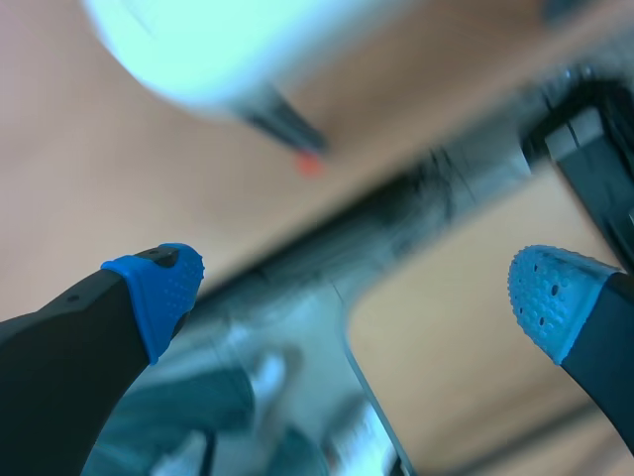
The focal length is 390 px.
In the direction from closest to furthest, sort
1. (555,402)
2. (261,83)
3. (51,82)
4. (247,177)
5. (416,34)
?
(261,83)
(555,402)
(416,34)
(247,177)
(51,82)

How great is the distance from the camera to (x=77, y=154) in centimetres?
48.9

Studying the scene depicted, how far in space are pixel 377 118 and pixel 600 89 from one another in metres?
0.188

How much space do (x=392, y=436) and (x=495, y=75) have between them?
0.350 m

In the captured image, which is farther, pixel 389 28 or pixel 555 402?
pixel 389 28

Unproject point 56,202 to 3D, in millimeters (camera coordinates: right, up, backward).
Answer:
(-341, 56, -500)

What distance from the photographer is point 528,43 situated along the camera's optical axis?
340 millimetres

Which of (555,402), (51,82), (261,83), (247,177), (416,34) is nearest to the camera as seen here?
(261,83)

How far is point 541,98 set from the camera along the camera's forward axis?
0.339 meters

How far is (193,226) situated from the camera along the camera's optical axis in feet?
1.467

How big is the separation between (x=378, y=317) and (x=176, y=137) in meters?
0.303

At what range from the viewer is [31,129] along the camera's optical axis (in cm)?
51.3

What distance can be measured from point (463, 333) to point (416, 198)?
131mm

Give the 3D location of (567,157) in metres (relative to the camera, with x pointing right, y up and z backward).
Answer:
(0.213, 0.076, -0.332)

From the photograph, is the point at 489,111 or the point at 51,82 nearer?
the point at 489,111

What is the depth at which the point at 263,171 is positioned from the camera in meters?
0.419

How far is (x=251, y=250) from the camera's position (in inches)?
16.72

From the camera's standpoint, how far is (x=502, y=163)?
1.143 ft

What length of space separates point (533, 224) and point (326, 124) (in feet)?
0.707

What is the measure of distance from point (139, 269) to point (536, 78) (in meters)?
0.373

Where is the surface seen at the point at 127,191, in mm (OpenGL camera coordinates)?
(-232, 65, -466)

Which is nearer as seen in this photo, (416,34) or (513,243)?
(513,243)

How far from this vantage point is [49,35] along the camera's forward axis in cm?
50.4
